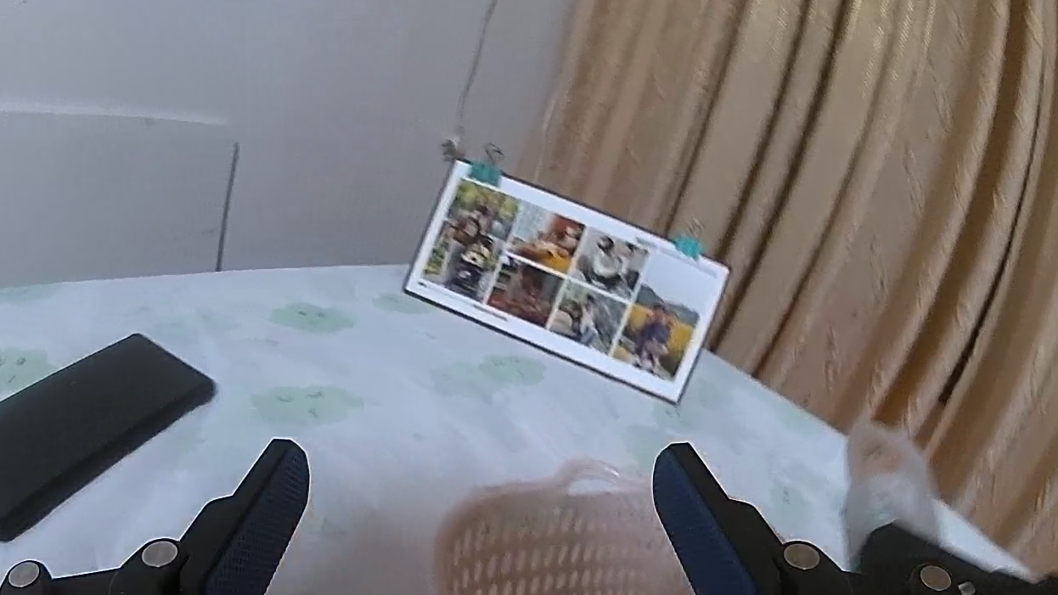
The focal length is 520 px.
Q: For the photo collage card, the stationary target, which direction must the black phone be moved horizontally in the image?
A: right
Q: With the gripper camera view in mind, would the photo collage card be narrower than 3 inches? Reply YES or NO.
A: NO
Q: The photo collage card stays where it is. Does the black phone need to move up or down in the image to get there?
A: up
Q: With the photo collage card as the destination, does the black phone travel closer to the camera or farther from the camera?
A: farther
